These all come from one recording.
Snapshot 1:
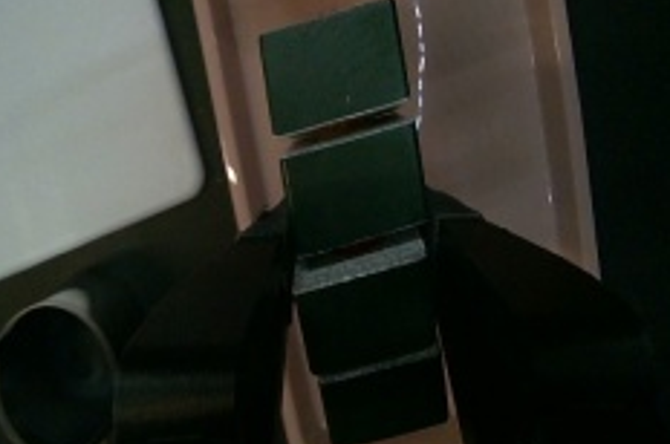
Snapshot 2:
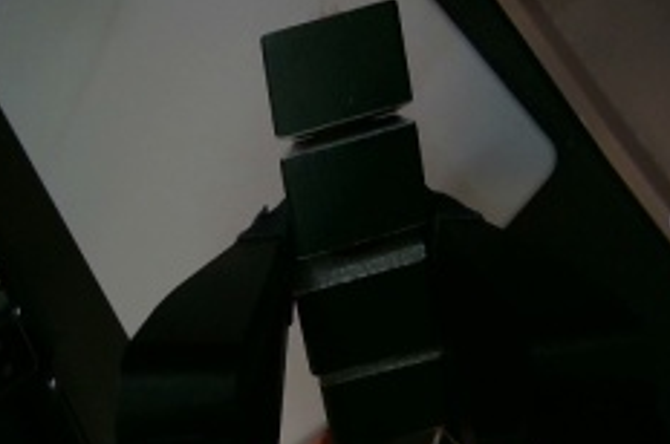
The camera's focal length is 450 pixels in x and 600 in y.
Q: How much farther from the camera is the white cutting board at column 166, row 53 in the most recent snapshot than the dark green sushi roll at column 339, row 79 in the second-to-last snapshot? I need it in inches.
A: 7.8 inches
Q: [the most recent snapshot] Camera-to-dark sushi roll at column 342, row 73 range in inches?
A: 4.1 inches
